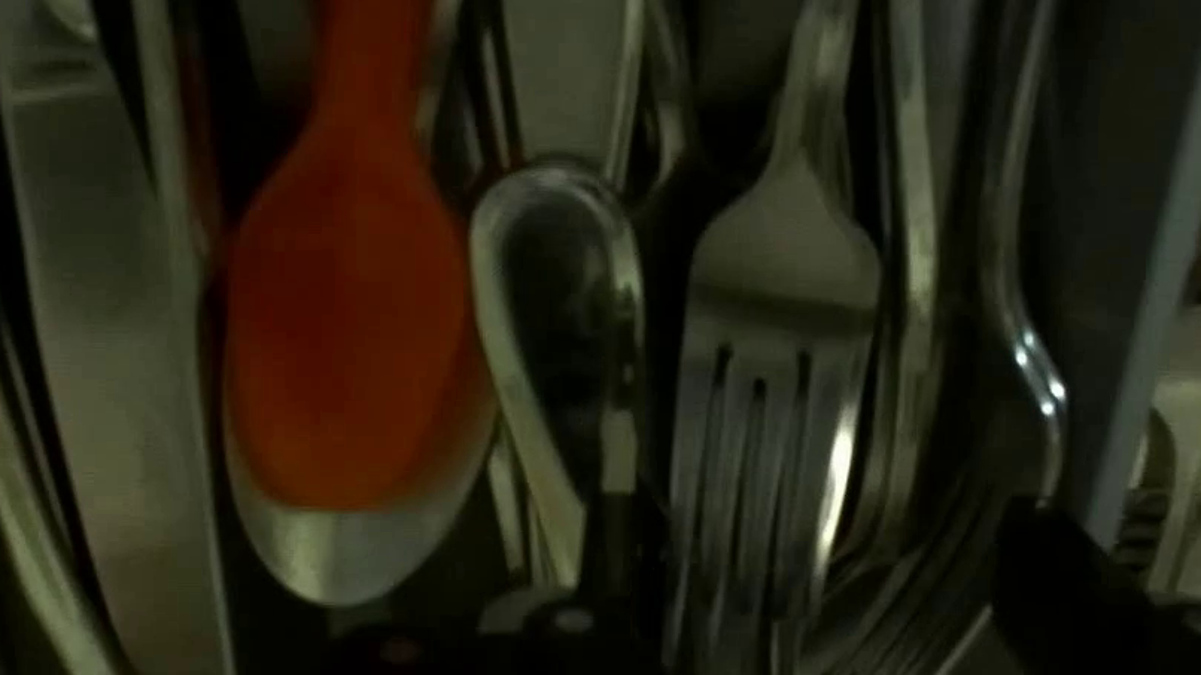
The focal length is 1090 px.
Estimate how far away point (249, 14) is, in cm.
13.5
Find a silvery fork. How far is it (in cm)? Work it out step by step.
Pixel: (781, 289)
Edge pixels: (687, 289), (873, 321)
Size in pixels = sqrt((873 - 687)**2 + (321 - 289)**2) = 189 px
Real size ~ 2.9 cm
Distance = focal length * real size / size in pixels = 1090 * 2.9 / 189 = 16.7 cm
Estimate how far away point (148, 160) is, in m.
0.139
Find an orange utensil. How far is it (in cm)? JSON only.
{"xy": [350, 349], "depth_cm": 15.3}
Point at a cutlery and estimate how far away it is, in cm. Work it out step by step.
Pixel: (106, 270)
Edge pixels: (39, 354), (193, 328)
Size in pixels = sqrt((193 - 39)**2 + (354 - 328)**2) = 156 px
Real size ~ 2.2 cm
Distance = focal length * real size / size in pixels = 1090 * 2.2 / 156 = 15.4 cm
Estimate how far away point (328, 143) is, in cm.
14.4
